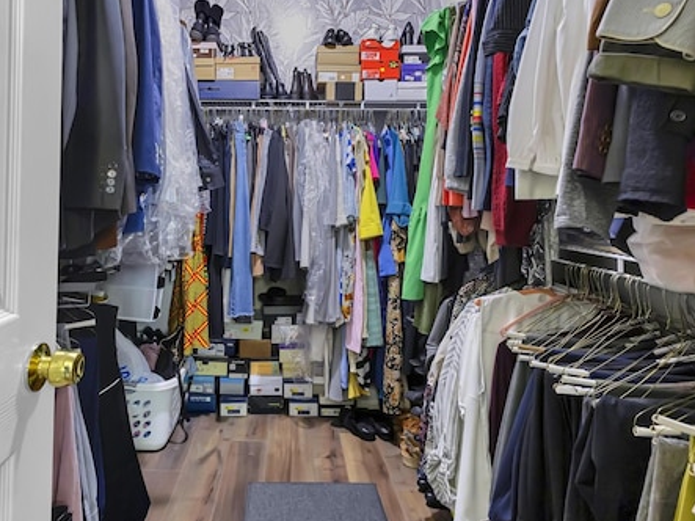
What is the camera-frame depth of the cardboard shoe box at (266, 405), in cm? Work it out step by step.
Edge pixels: (247, 405), (284, 405)
True size across the view: about 19.9 cm
Size in the image = 284 - 247 = 37 px
Focal length: about 530 px
Depth = focal length * true size / size in the image = 530 * 19.9 / 37 = 285.1 cm
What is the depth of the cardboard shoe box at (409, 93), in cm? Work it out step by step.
Edge pixels: (396, 91), (426, 91)
True size across the view: about 15.6 cm
Size in the image = 426 - 396 = 30 px
Depth = focal length * true size / size in the image = 530 * 15.6 / 30 = 275.6 cm
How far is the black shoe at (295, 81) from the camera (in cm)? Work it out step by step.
Edge pixels: (296, 67), (294, 99)
True size across the view: about 17.4 cm
Size in the image = sqrt((296 - 294)^2 + (99 - 67)^2) = 32 px
Depth = focal length * true size / size in the image = 530 * 17.4 / 32 = 288.2 cm
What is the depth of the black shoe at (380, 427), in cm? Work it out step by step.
Edge pixels: (379, 411), (392, 443)
True size across the view: about 17.4 cm
Size in the image = sqrt((392 - 379)^2 + (443 - 411)^2) = 35 px
Depth = focal length * true size / size in the image = 530 * 17.4 / 35 = 263.5 cm
